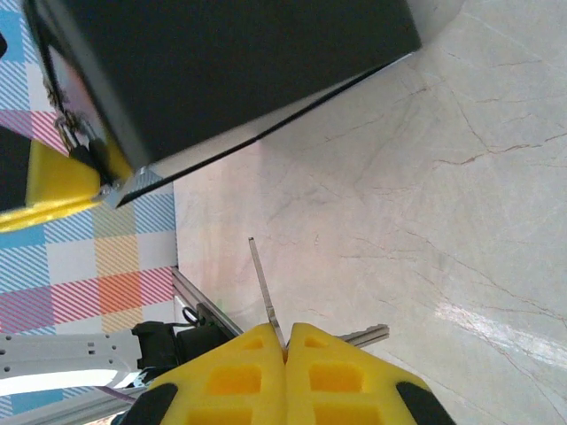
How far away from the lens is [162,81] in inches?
5.15

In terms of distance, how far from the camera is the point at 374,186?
0.842ft

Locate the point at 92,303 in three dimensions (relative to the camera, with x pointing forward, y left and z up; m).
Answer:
(0.757, 0.409, -0.197)

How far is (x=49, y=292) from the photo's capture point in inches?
28.01

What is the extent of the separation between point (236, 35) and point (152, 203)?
2.327 feet

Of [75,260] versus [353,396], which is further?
[75,260]

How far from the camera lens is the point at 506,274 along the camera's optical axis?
0.596 ft

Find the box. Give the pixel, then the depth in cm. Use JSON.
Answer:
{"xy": [222, 72], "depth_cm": 14.2}

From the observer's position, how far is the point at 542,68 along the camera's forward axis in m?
0.160

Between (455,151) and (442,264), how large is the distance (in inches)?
2.69

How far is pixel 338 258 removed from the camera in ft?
0.979

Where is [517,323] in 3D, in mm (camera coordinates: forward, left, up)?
(179, -124, -57)

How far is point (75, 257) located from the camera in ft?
2.393

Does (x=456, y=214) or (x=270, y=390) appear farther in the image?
(x=456, y=214)

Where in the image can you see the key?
(264, 287)

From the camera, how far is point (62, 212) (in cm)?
22.2

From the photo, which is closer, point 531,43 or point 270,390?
point 270,390

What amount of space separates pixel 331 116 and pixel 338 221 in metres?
0.088

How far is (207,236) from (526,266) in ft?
1.579
